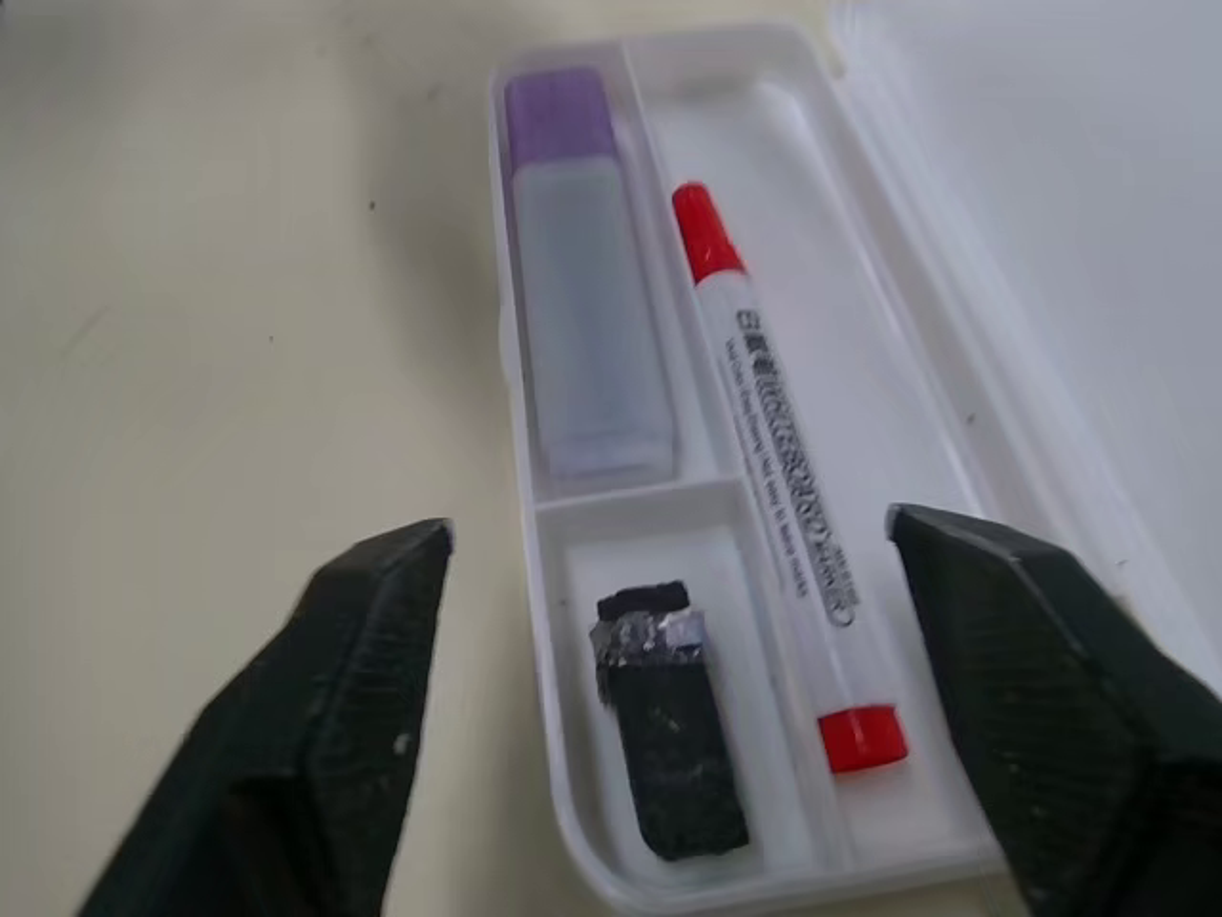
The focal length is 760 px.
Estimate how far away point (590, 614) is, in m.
0.139
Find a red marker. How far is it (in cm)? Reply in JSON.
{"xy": [783, 478], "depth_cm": 14.0}
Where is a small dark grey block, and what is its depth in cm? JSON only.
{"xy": [665, 728], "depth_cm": 12.1}
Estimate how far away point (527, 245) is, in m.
0.164
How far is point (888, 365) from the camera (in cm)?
16.8
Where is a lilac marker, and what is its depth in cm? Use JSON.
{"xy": [585, 327], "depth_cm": 15.4}
